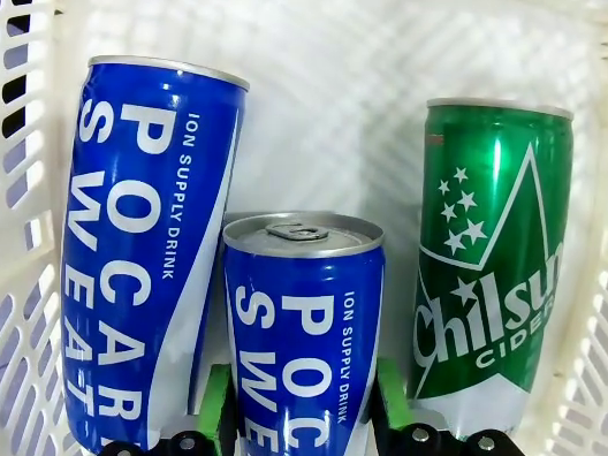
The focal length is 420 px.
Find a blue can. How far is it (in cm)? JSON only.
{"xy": [304, 356], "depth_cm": 11.3}
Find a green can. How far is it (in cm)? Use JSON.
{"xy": [487, 252], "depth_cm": 11.6}
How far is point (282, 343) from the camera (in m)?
0.11
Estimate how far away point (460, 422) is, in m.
0.14
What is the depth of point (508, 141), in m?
0.10
